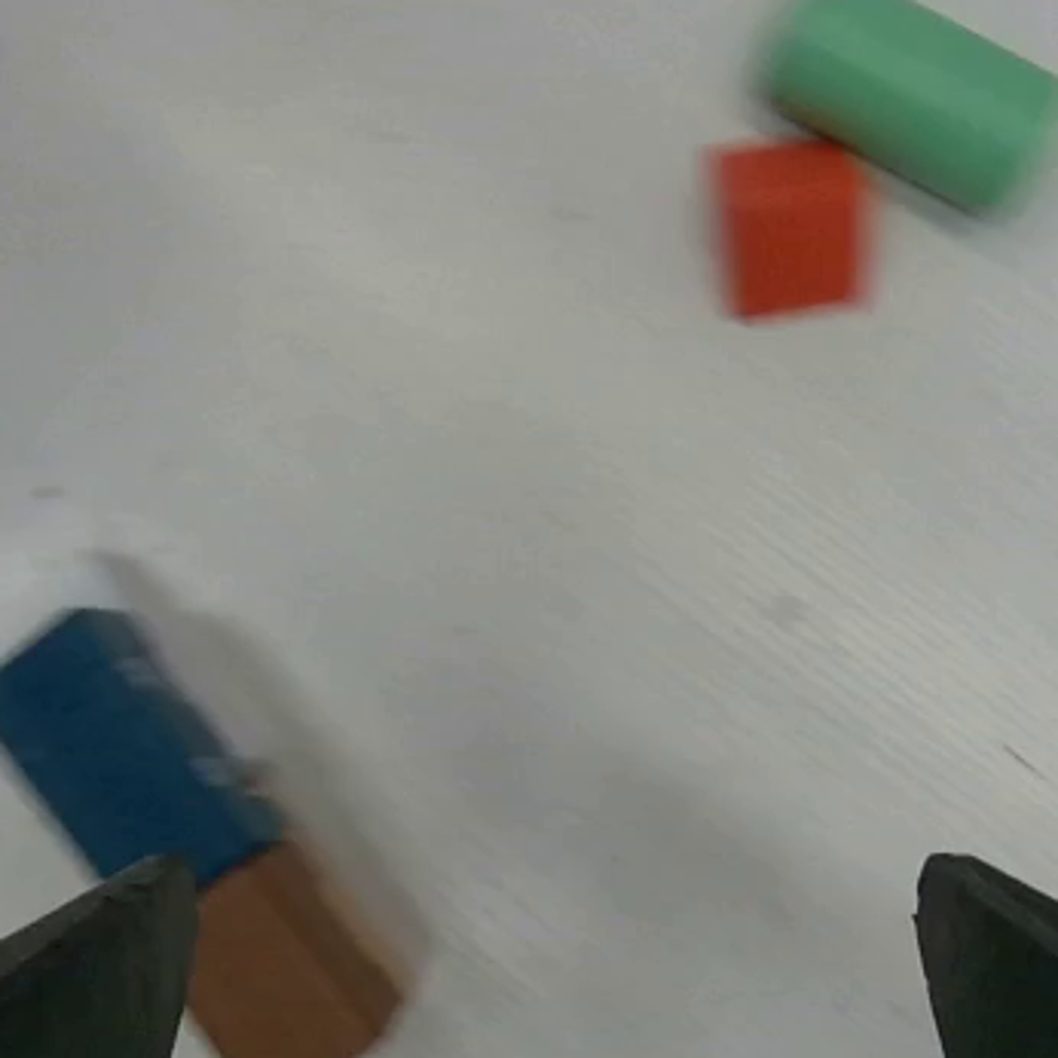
State whether the red block at pixel (790, 203) lies to the right or left of the blue block at pixel (84, 710) as seen in the image. Format: JSON -> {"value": "right"}
Which direction on screen, down or up, brings the red block at pixel (790, 203) to the brown block at pixel (295, 992)? Format: JSON -> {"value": "down"}
The red block at pixel (790, 203) is the goal: which vertical direction on screen gets the blue block at pixel (84, 710) there? Format: JSON -> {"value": "up"}
